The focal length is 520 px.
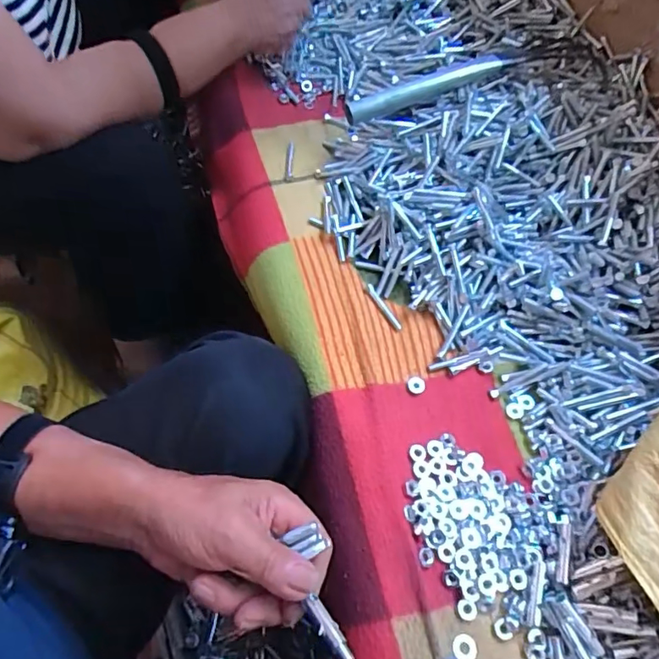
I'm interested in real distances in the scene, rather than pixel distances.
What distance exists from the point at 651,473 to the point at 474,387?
0.525ft

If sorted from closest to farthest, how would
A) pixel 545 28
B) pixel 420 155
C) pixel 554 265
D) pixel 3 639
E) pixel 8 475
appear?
pixel 3 639 → pixel 8 475 → pixel 554 265 → pixel 420 155 → pixel 545 28

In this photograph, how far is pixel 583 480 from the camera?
43.4 centimetres

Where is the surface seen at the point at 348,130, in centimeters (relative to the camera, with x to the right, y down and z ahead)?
(2.3, -24.1, 63.2)

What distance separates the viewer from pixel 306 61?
2.259 ft

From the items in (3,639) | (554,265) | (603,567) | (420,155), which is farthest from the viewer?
(420,155)

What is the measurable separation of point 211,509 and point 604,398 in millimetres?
341

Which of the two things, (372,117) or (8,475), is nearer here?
(8,475)

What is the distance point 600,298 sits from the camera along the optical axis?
0.49 m

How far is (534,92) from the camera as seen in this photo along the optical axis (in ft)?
1.85

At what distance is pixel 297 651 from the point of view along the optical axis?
0.63m

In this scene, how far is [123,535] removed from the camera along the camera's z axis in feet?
1.14

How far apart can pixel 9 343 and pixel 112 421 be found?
40.2 cm

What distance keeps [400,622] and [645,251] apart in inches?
14.90

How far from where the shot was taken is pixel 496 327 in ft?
1.68

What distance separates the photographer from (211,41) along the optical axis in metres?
0.58

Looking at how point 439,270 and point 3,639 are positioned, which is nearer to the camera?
point 3,639

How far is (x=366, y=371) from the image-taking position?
0.48 meters

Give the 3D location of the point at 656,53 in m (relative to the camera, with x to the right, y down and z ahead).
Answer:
(0.364, -0.307, 0.583)

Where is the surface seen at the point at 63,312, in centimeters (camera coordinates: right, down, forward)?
(-45.0, -2.9, 87.8)

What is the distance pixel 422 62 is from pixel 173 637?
765 mm

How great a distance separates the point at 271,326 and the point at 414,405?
16.0 cm

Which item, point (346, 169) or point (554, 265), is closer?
point (554, 265)
